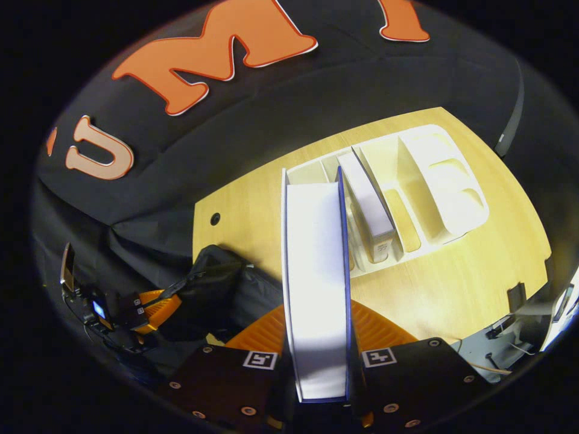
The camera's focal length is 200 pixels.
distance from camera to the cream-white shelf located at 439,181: 26.4cm
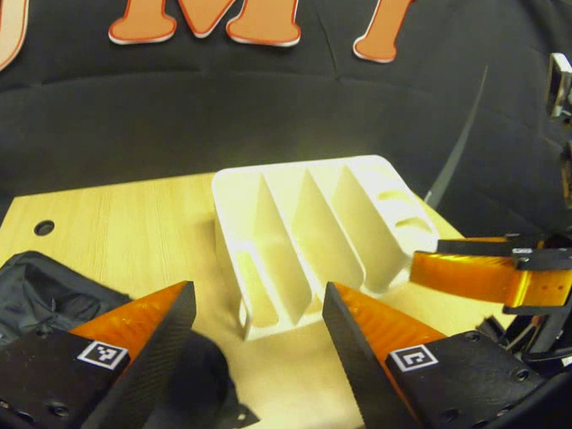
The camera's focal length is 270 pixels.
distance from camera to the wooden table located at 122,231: 51.7cm
